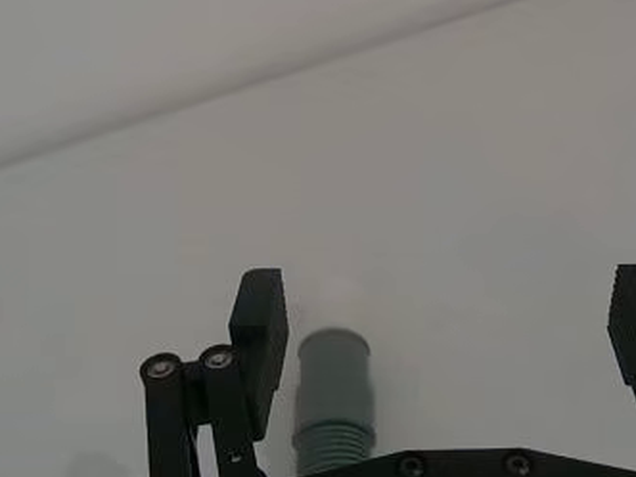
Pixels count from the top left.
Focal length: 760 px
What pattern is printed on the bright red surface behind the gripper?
The surface behind the gripper isn't bright red or patterned; it is a plain, pale grey-white.

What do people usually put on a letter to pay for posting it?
A postage stamp

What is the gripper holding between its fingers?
The gripper isn't visibly holding anything, as its fingers are wide apart.

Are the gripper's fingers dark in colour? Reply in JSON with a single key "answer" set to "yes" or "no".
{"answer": "yes"}

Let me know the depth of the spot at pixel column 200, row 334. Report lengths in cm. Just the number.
27.8

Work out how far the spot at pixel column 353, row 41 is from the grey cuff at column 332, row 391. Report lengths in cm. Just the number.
21.8

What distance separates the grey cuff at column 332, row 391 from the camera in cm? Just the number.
24.2

